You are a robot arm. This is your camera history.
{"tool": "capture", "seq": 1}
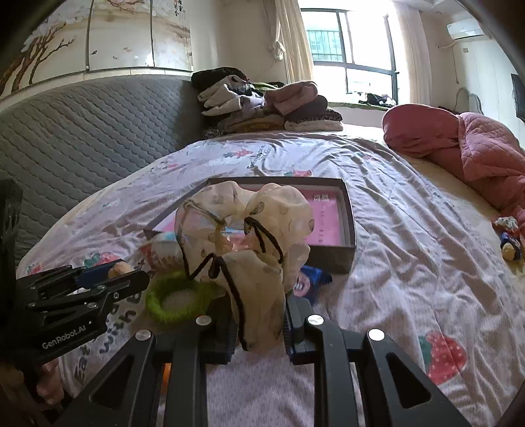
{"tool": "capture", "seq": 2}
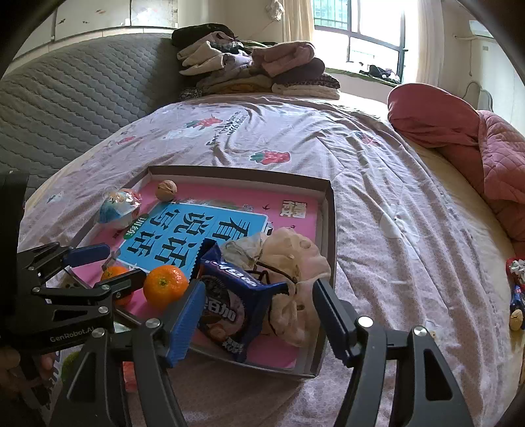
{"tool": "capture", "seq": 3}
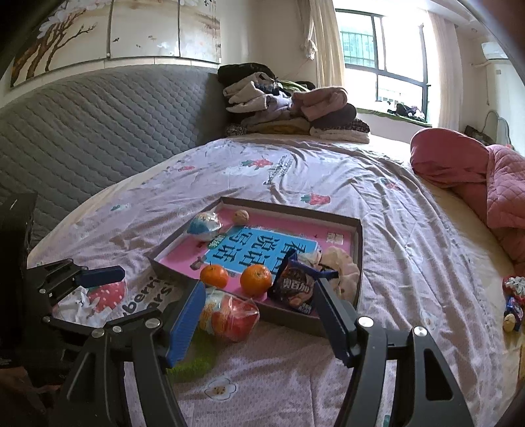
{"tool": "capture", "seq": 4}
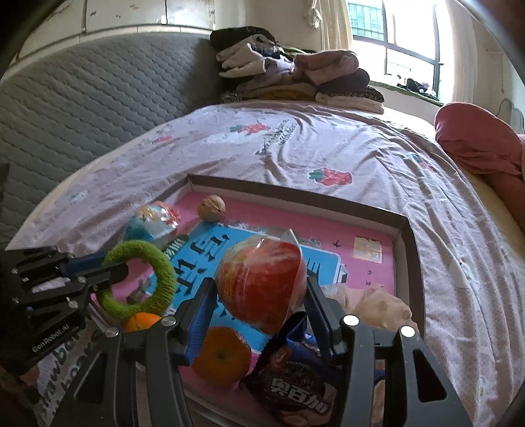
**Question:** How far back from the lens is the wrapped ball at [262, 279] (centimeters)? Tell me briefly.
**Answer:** 9.2 cm or so.

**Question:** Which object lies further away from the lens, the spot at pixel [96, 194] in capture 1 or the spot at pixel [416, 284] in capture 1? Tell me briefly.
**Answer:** The spot at pixel [96, 194] in capture 1 is deeper.

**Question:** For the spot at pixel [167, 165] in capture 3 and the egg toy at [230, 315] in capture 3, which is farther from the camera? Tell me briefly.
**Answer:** Farther: the spot at pixel [167, 165] in capture 3

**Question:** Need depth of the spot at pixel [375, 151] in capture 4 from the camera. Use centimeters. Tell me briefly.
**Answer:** Depth: 36.7 cm.

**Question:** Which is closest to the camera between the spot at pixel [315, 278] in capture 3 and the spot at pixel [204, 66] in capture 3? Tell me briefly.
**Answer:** Pretty sure it's the spot at pixel [315, 278] in capture 3.

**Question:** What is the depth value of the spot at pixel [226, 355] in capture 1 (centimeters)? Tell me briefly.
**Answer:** Roughly 6.5 cm from the viewpoint.

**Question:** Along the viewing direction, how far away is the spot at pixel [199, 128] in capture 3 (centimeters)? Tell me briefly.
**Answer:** It's about 111.3 cm away.

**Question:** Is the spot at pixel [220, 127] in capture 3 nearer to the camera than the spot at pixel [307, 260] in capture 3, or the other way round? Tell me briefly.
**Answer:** The spot at pixel [307, 260] in capture 3 is closer to the camera.

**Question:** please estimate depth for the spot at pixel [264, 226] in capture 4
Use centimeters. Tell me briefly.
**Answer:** About 22.7 cm from the camera.

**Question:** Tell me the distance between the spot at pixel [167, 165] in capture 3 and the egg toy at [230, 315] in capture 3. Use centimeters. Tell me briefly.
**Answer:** 79.4 cm or so.

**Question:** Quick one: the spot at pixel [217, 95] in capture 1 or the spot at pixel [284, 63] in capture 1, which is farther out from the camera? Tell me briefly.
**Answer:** The spot at pixel [284, 63] in capture 1, it's more distant.

